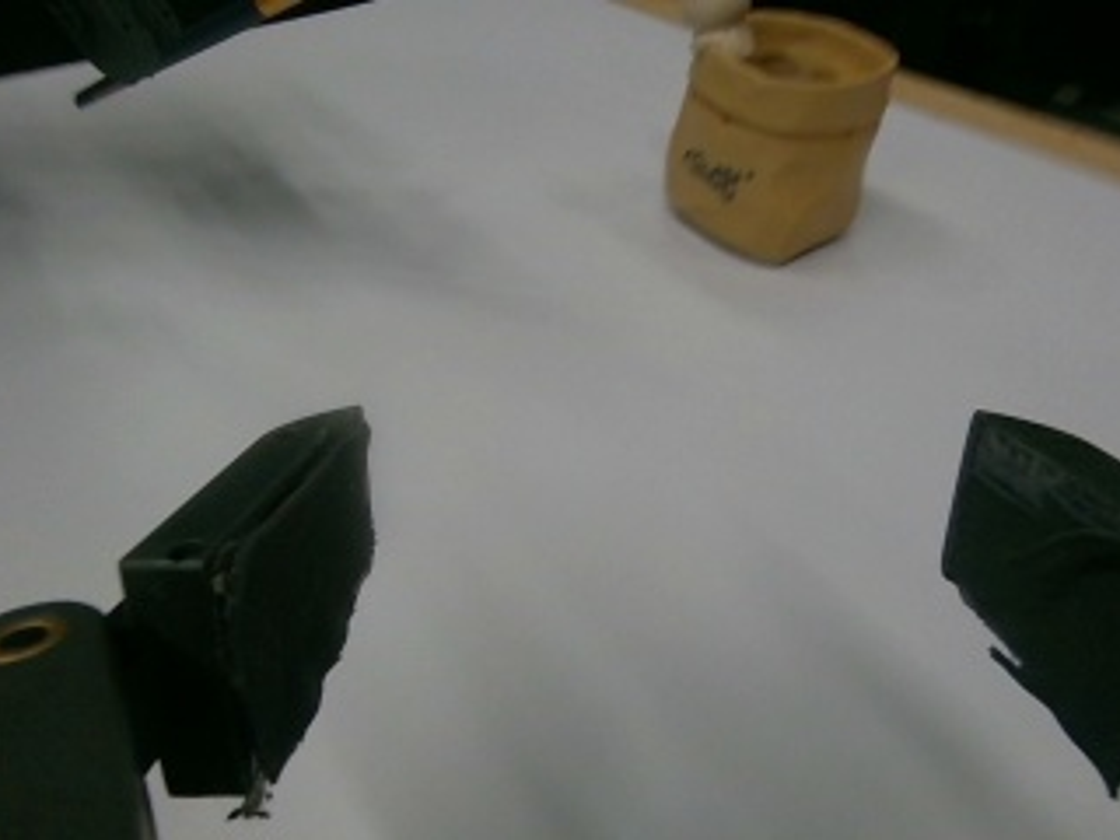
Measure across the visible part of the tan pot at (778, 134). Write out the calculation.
Actual size: about 7.9 cm
Opposite edges: (675, 116), (867, 154)
Size in pixels = sqrt((867 - 675)^2 + (154 - 116)^2) = 196 px
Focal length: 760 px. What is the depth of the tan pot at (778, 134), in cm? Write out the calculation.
Distance from the camera = focal length * actual size / size in pixels = 760 * 7.9 / 196 = 30.6 cm
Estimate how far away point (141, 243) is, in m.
0.337
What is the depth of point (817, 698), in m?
0.187
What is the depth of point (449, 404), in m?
0.263
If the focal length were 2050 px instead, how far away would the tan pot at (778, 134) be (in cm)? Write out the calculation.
Distance from the camera = focal length * actual size / size in pixels = 2050 * 7.9 / 196 = 82.6 cm
